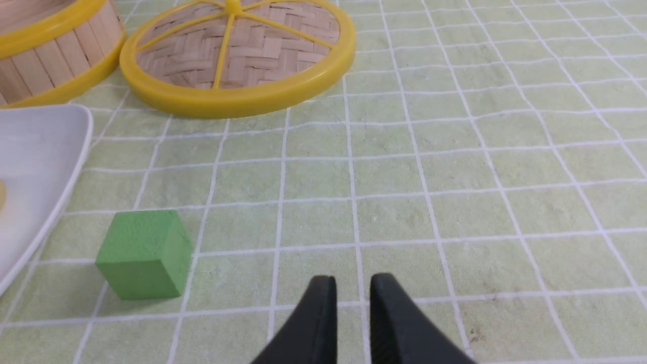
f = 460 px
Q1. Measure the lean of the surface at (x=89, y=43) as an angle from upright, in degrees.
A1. 0

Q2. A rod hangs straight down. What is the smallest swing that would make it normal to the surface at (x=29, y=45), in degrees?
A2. 87

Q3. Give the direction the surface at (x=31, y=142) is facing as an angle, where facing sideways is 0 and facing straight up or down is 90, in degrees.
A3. 75

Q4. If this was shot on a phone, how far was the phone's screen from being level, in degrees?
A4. 47

